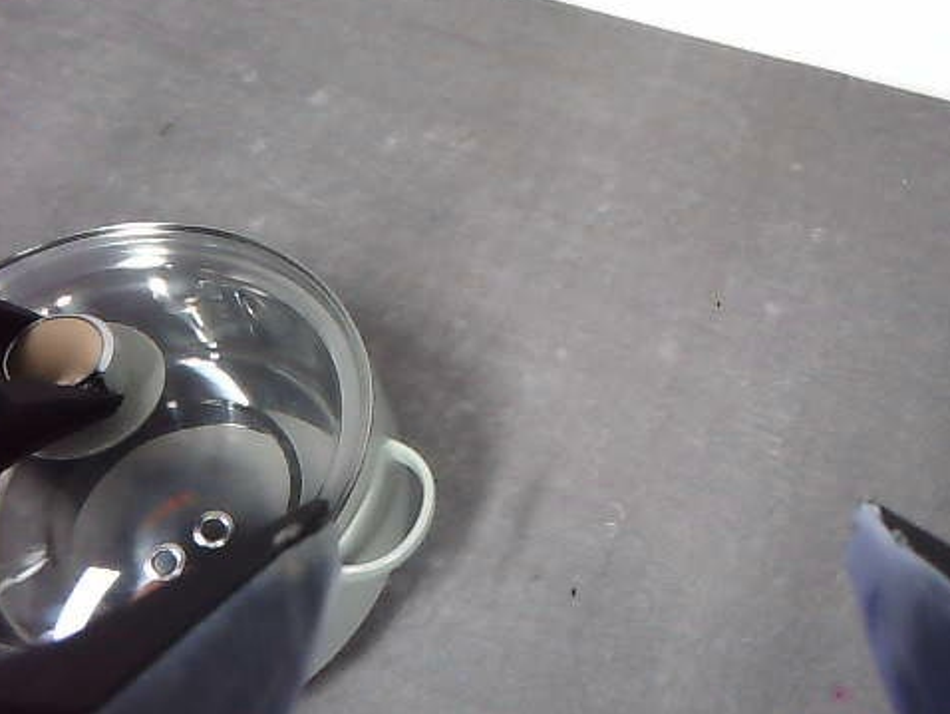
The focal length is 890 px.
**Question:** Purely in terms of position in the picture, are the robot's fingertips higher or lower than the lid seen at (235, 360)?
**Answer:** Lower.

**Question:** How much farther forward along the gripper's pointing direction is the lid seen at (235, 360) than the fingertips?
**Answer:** 14 in.

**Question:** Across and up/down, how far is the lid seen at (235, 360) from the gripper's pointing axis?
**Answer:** 8 in left / 5 in down.

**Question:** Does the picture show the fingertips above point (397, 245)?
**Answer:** No.

